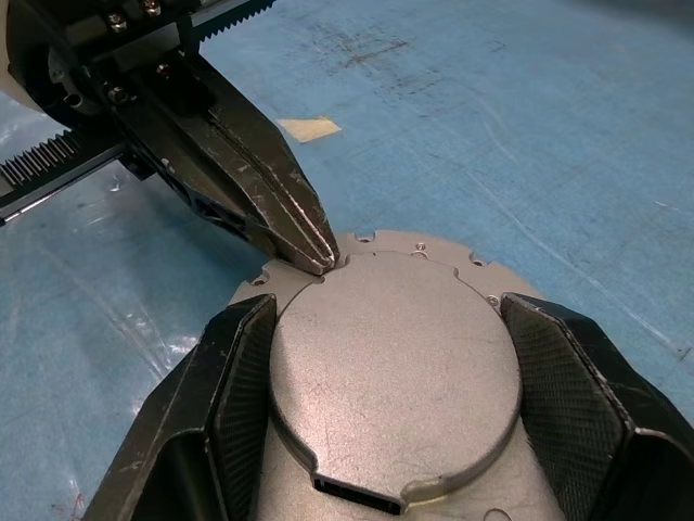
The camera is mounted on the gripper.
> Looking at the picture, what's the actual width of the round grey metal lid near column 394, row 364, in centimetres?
For the round grey metal lid near column 394, row 364, the width is 5.3 centimeters.
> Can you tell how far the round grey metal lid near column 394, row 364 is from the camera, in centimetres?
Looking through the camera, the round grey metal lid near column 394, row 364 is about 8.9 centimeters away.
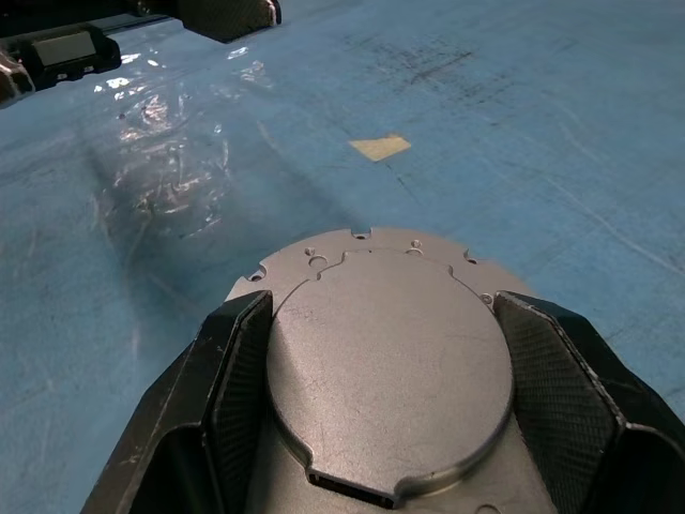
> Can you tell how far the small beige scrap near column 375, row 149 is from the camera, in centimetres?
Looking through the camera, the small beige scrap near column 375, row 149 is about 23.6 centimeters away.
